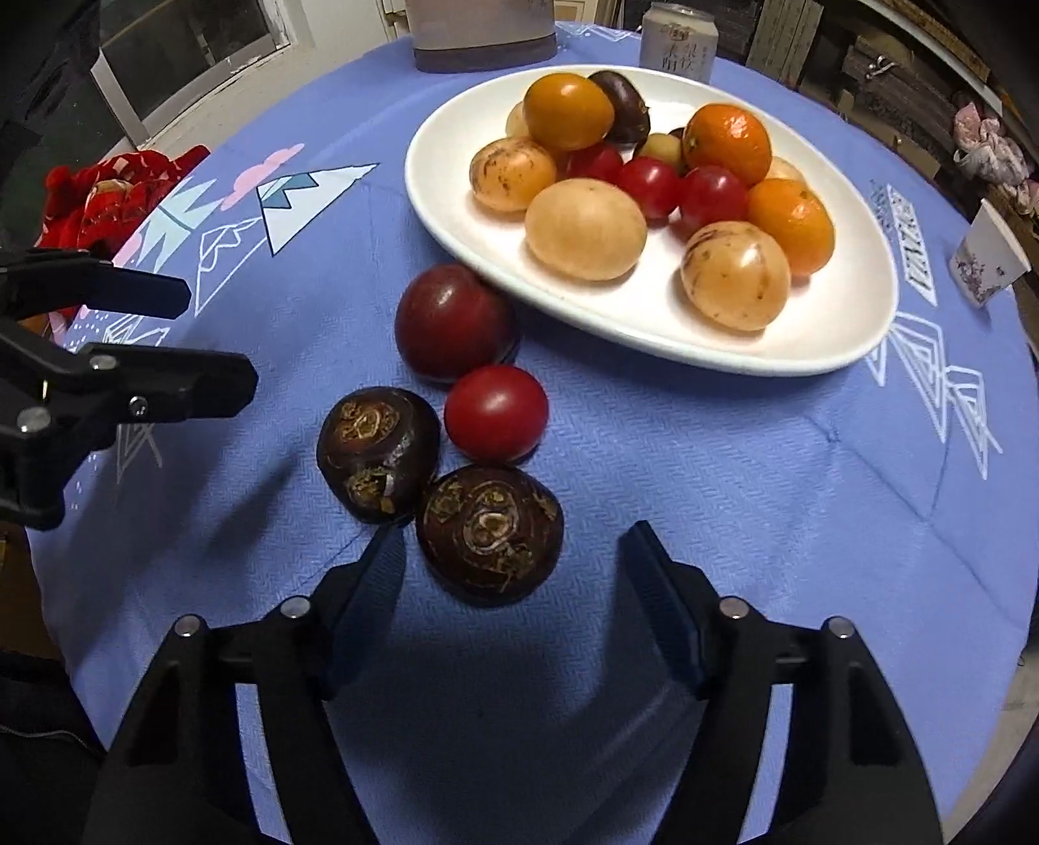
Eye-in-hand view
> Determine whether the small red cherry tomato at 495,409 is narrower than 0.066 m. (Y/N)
Y
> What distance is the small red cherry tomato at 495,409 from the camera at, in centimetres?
The small red cherry tomato at 495,409 sits about 11.4 cm away.
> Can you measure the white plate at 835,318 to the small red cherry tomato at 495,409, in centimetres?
Estimated: 15.3 cm.
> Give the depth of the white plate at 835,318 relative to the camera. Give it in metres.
That's 0.127 m.
